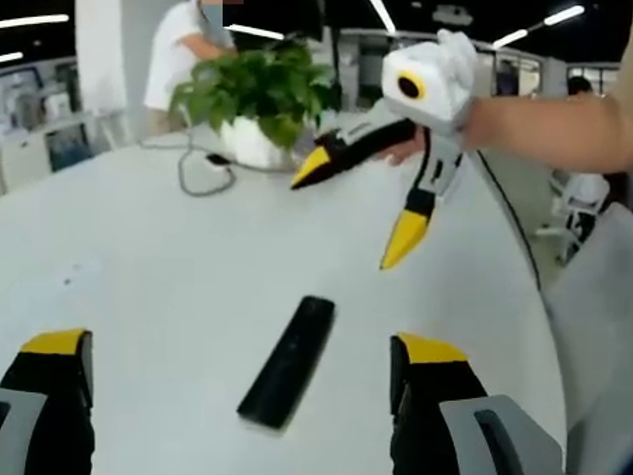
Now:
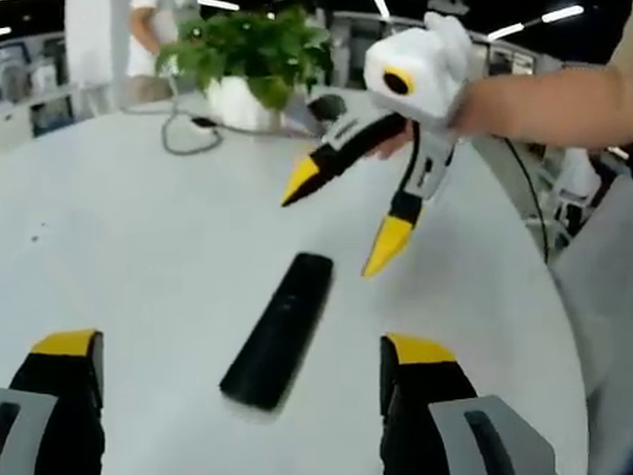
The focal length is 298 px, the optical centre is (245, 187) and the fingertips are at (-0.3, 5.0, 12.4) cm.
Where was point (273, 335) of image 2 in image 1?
[283, 367]
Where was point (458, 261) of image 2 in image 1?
[460, 279]
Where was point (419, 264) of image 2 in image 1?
[426, 279]
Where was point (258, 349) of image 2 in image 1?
[270, 378]
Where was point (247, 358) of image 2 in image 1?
[261, 386]
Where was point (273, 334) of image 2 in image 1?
[283, 365]
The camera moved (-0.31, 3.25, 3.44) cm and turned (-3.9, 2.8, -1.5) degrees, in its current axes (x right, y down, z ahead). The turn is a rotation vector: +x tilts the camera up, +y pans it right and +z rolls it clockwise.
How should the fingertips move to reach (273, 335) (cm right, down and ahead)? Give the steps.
Same point in image 1: (283, 367)
Lens distortion: too large to triangulate
Depth ≈ 18.6 cm
Right of the camera ≈ 2.0 cm
Down from the camera ≈ 10.2 cm
From the fingertips = (right, down, depth) − fingertips = (2.0, 10.2, 18.6) − (-0.3, 5.0, 12.4) = (2.3, 5.2, 6.2) cm
Between the fingers? no
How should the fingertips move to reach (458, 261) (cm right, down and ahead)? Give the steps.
Same point in image 1: (460, 279)
Lens distortion: too large to triangulate
Depth ≈ 24.7 cm
Right of the camera ≈ 22.4 cm
Down from the camera ≈ 7.8 cm
From the fingertips = (right, down, depth) − fingertips = (22.4, 7.8, 24.7) − (-0.3, 5.0, 12.4) = (22.7, 2.8, 12.3) cm
Between the fingers? no
